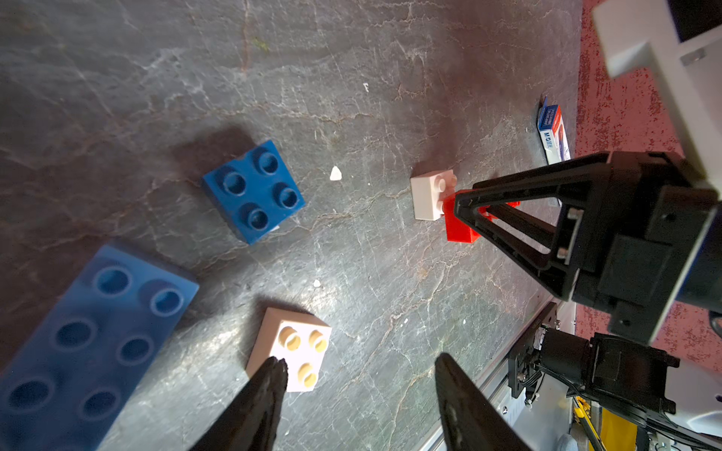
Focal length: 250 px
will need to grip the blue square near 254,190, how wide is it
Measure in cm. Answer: The blue square near 254,190: about 3.3cm.
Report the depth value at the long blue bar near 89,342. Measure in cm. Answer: Depth: 7.6cm.
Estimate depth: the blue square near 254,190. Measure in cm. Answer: Maybe 10.8cm.
